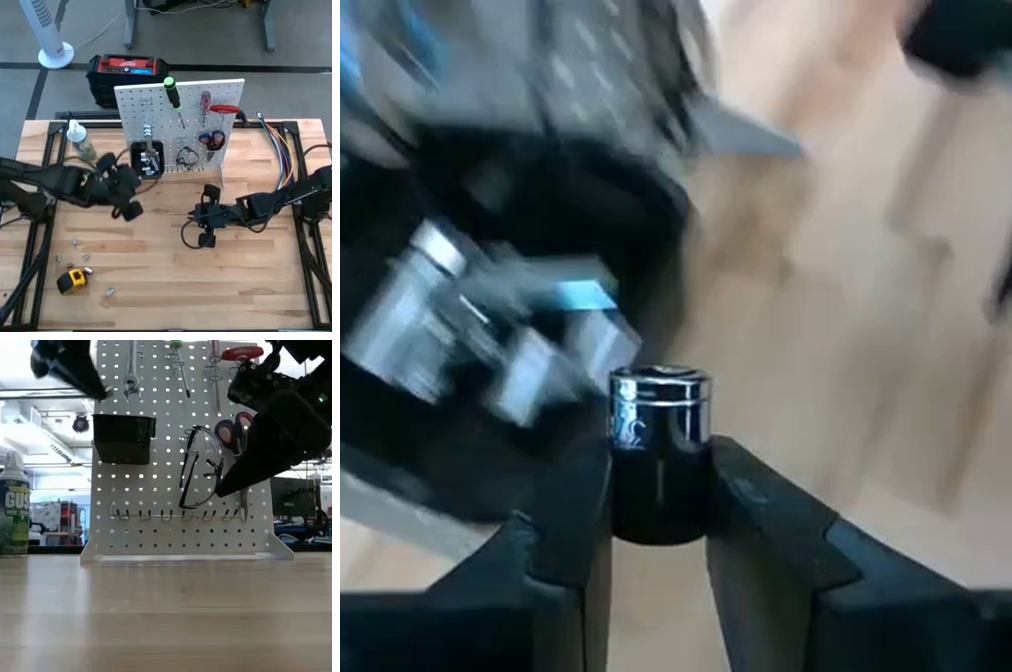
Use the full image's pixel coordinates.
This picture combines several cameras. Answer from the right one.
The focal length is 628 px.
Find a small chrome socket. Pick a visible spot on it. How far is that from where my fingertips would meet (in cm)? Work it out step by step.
Where the fingertips would meet: pixel (658, 463), depth ≈ 11.0 cm
Small chrome socket: pixel (657, 413), depth ≈ 9.3 cm
Ahead = object depth − fingertip depth = 9.3 − 11.0 = -1.7 cm
Right of the fingertips ≈ -0.2 cm
Down from the fingertips ≈ -1.0 cm
Straight-line distance = √(ahead² + right² + down²) = √((-1.7)² + (-0.2)² + (-1.0)²) = 2.0 cm
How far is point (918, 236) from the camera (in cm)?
37.2
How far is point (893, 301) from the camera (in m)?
0.357
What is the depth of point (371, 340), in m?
0.187
